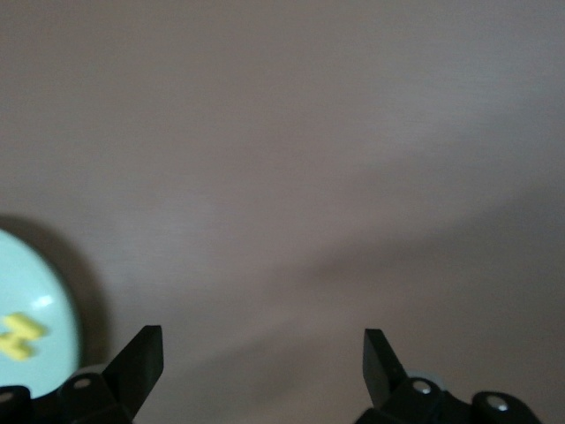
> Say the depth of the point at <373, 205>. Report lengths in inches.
The depth is 10.5 inches.
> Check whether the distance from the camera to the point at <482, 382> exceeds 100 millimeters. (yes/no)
yes
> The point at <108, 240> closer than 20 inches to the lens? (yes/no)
yes
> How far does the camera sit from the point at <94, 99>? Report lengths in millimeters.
About 280 millimeters.
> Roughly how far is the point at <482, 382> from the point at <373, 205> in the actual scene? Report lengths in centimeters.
Roughly 16.2 centimeters.
